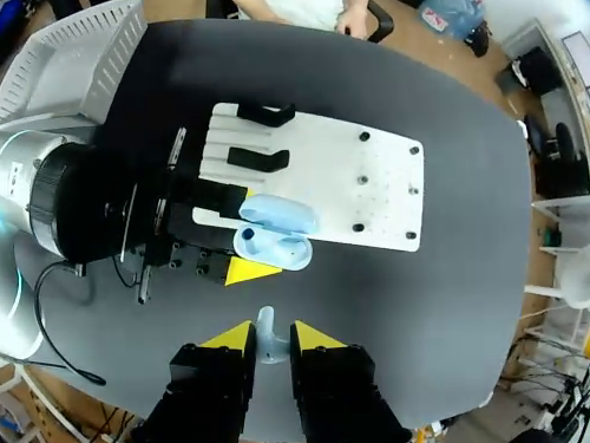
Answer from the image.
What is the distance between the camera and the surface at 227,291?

28.6 centimetres

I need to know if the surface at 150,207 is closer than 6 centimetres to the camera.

No

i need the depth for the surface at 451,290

33.1 centimetres

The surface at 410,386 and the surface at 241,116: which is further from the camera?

The surface at 410,386

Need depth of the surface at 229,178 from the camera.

28.7 centimetres

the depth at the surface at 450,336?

32.9 centimetres

